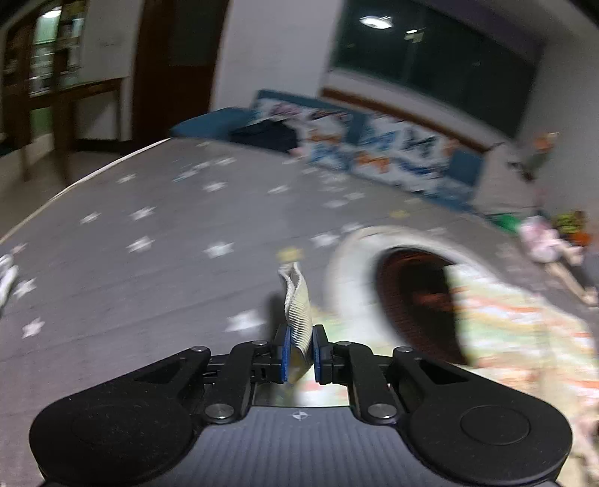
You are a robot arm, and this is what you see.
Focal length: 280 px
Input: Of the spot at (401,51) and the spot at (279,403), which lies nearer to the camera?
(a) the spot at (401,51) (b) the spot at (279,403)
Output: b
Input: Guess how far the spot at (262,315) is from the lens.
(a) 6.2 centimeters (b) 12.0 centimeters (c) 3.2 centimeters (d) 23.0 centimeters
Output: d
Input: I'm trying to tell which is farther from the camera, the spot at (336,110) or the spot at (262,400).
(a) the spot at (336,110) (b) the spot at (262,400)
Output: a
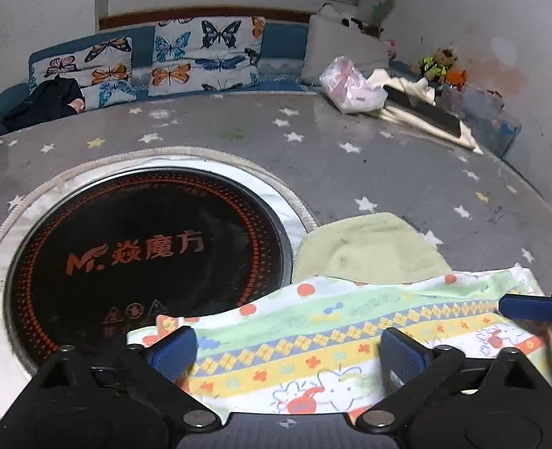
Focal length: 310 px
Input: Of the spot at (199,220) and the spot at (389,315), which lies nearer to the camera?
(a) the spot at (389,315) (b) the spot at (199,220)
Output: a
Input: Guess how far the spot at (285,310) is from the lens.
(a) 34.1 centimeters (b) 7.9 centimeters (c) 70.9 centimeters (d) 16.4 centimeters
Output: d
Input: I'm trying to tell which is farther from the camera, the spot at (365,209) or the spot at (182,65).
(a) the spot at (182,65) (b) the spot at (365,209)
Output: a
